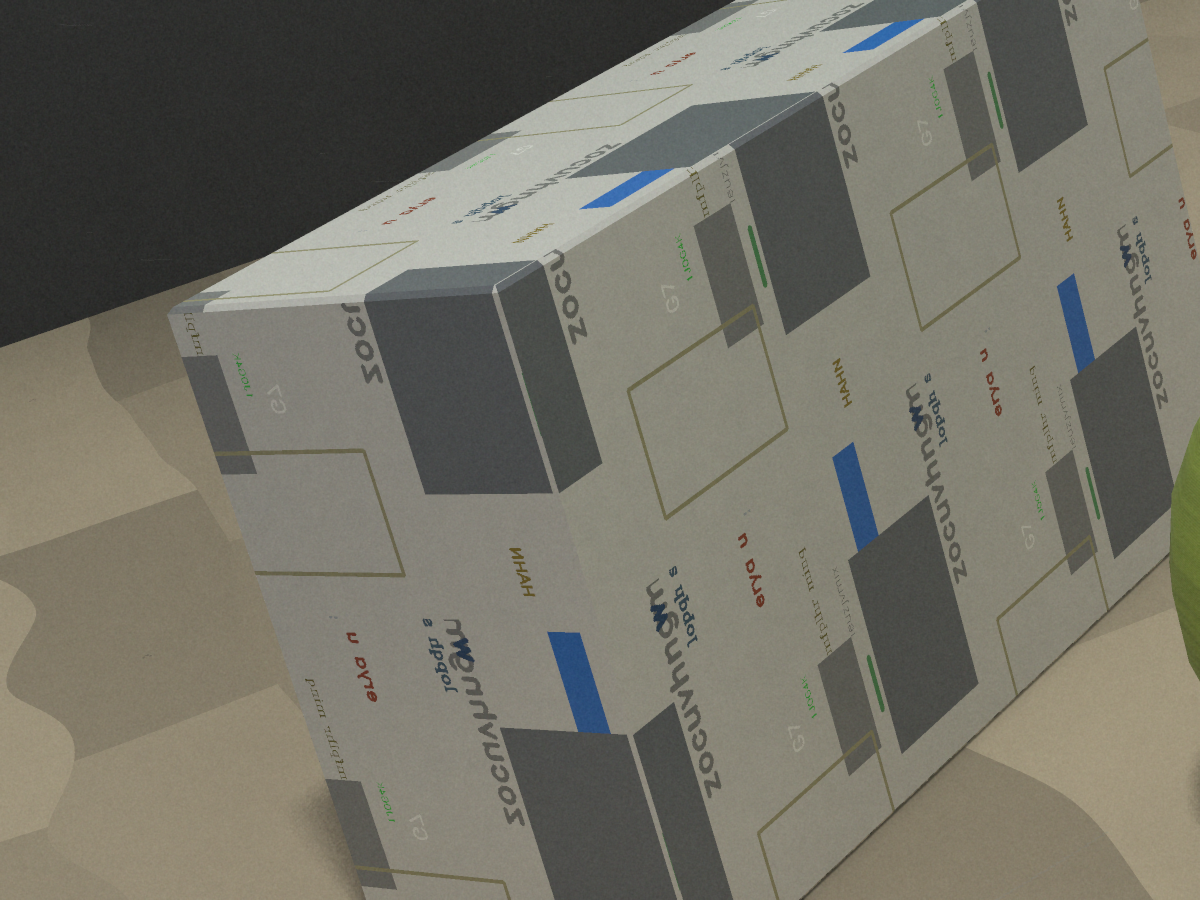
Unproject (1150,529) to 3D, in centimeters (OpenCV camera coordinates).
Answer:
(9.2, 1.3, 51.4)

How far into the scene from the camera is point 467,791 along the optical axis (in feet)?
1.43

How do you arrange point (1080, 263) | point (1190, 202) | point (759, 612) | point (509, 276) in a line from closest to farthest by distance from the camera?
point (509, 276) < point (759, 612) < point (1080, 263) < point (1190, 202)

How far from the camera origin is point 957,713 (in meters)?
0.47

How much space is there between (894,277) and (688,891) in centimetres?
10.0

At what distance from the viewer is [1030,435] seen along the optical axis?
1.594 ft

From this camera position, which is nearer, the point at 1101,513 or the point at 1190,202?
the point at 1101,513

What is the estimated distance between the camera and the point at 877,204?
1.493ft

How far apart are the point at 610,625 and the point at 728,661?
2.6 centimetres

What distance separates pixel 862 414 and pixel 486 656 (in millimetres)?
70

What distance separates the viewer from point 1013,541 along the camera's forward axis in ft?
1.58

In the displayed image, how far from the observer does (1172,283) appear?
52.1 cm

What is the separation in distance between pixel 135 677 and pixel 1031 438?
0.21 metres

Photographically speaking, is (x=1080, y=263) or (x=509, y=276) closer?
(x=509, y=276)

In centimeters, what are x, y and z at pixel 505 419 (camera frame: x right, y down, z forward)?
(-1.2, -0.4, 40.0)

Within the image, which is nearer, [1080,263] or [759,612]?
[759,612]

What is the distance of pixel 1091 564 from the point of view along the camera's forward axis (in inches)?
19.66

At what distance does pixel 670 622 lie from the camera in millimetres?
416

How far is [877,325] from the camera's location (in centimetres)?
45.4

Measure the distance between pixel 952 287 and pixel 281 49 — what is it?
483 mm

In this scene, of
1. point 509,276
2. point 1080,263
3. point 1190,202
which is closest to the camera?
point 509,276

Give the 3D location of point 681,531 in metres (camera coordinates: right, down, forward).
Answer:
(0.011, 0.011, 0.419)

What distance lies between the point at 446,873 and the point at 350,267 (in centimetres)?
9.0
